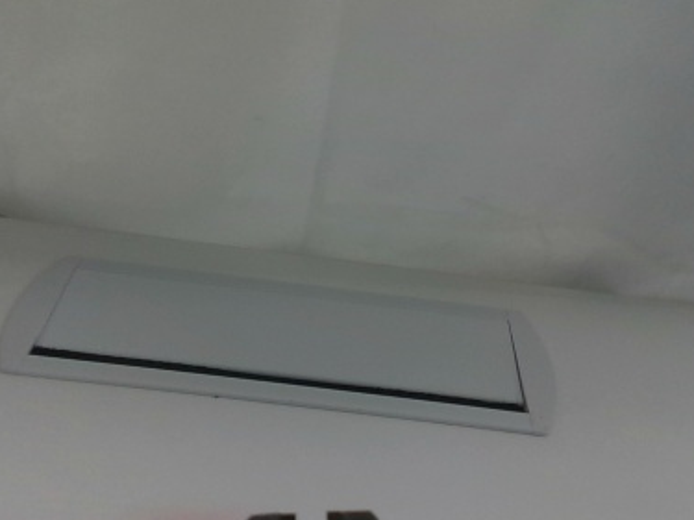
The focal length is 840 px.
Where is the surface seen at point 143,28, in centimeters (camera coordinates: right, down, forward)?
(-12.6, -14.3, 51.9)

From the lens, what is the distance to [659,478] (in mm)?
448

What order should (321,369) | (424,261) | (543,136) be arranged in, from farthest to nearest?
(424,261)
(543,136)
(321,369)

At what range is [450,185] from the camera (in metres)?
0.571

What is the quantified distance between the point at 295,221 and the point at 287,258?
2.8 centimetres

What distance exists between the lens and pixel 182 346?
0.497 meters

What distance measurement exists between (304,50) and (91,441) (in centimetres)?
26.1

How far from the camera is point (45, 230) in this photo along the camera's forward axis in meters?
0.585

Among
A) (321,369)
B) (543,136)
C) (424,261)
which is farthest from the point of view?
(424,261)

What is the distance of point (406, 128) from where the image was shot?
54.5cm

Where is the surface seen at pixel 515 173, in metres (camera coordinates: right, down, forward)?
(0.113, -0.059, 0.564)

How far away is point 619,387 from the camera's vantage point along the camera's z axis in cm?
50.2

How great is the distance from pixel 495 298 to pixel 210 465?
0.763 feet

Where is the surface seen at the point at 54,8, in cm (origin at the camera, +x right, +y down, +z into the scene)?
(-17.9, -15.5, 51.7)

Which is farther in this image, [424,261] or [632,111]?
[424,261]

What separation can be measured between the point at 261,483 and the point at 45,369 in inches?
5.59

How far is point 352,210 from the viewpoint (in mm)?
586

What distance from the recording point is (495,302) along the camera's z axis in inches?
22.08

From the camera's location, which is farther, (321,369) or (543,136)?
(543,136)

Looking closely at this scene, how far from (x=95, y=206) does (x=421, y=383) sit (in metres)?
0.274

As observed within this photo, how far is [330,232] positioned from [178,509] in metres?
0.249

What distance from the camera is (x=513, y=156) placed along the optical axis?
556mm

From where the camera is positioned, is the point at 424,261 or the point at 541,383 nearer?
the point at 541,383
